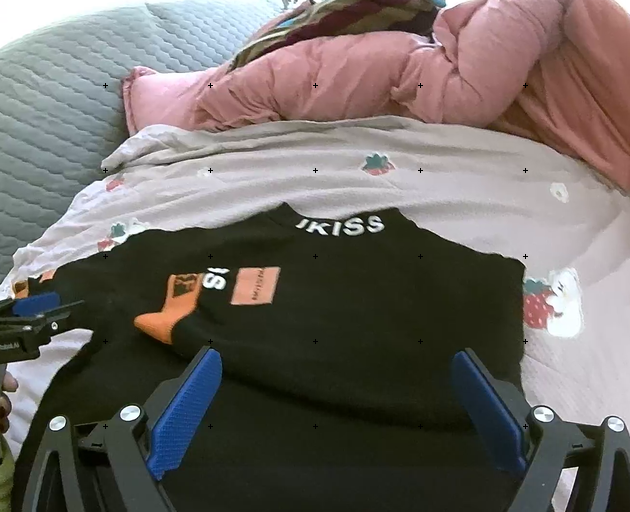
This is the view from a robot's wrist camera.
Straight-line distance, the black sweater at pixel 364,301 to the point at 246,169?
Roughly 345 mm.

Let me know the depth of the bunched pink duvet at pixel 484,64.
Roughly 335 mm.

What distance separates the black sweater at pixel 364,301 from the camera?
Roughly 240 mm.

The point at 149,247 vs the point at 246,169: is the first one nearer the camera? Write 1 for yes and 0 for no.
1

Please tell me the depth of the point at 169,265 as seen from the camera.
Roughly 310 mm.

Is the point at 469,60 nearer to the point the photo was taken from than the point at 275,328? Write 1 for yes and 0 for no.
0

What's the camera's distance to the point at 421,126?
Roughly 443 mm.

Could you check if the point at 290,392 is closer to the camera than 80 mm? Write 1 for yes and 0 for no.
0

